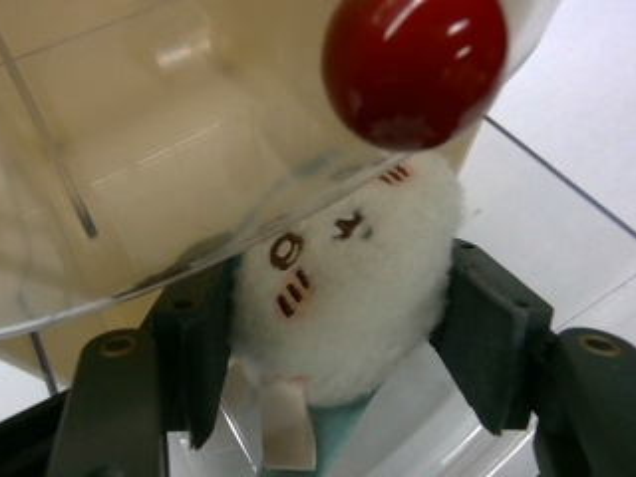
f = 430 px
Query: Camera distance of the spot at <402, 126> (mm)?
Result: Somewhere near 41 millimetres.
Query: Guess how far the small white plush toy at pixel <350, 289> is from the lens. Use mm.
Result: Roughly 73 millimetres.
